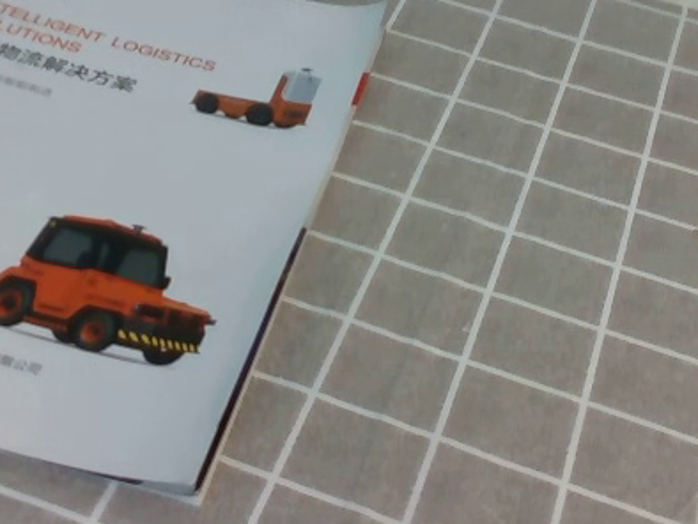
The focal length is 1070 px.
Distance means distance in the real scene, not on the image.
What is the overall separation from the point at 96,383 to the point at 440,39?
268mm

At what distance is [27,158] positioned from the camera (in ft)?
1.51

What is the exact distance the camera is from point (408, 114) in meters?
0.51

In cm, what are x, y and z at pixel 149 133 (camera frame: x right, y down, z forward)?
(-8.9, -5.8, 48.1)

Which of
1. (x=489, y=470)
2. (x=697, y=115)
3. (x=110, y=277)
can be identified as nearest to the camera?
(x=489, y=470)

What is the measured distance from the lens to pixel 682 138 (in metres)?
0.53

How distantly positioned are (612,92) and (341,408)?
0.24m

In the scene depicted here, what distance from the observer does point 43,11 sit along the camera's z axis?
53.0 centimetres

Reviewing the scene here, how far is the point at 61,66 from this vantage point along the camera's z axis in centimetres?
50.5

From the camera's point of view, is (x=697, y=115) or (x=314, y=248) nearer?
(x=314, y=248)

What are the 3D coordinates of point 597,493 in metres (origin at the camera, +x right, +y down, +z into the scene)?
(0.089, 0.083, 0.385)

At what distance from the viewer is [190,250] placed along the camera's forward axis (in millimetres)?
437

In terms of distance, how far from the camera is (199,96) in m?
0.50

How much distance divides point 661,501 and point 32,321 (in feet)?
0.78

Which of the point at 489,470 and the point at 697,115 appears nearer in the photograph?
the point at 489,470

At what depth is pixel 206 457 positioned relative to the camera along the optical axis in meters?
0.37

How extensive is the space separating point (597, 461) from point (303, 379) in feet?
0.37

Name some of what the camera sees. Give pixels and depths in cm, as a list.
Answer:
- book (55,184): 45.3 cm
